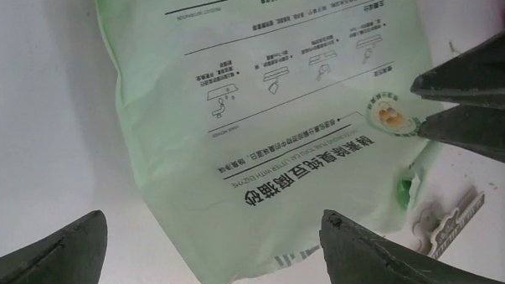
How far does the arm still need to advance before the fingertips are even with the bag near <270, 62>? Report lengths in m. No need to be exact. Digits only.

0.14

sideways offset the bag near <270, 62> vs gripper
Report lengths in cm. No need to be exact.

4 to the right

